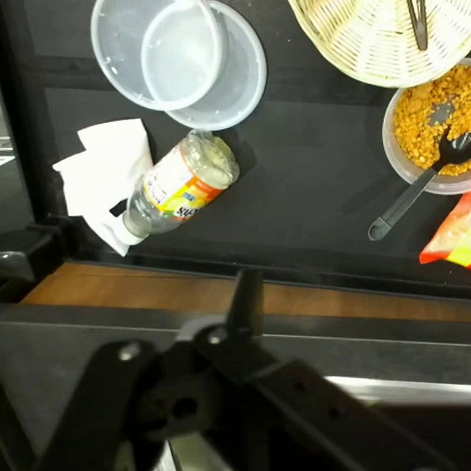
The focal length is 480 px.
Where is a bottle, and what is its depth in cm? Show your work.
Position in the image: (197, 171)
Edges: (152, 169), (194, 214)
Span in pixels = √((194 − 152)² + (214 − 169)²) = 62 px
Actual span ≈ 5.8 cm
Depth = focal length × actual span ÷ span in pixels = 480 × 5.8 ÷ 62 = 44.9 cm
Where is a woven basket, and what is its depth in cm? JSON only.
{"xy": [360, 31], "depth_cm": 39.5}
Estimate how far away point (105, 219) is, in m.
0.52
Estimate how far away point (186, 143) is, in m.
0.45
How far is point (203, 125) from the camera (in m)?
0.47
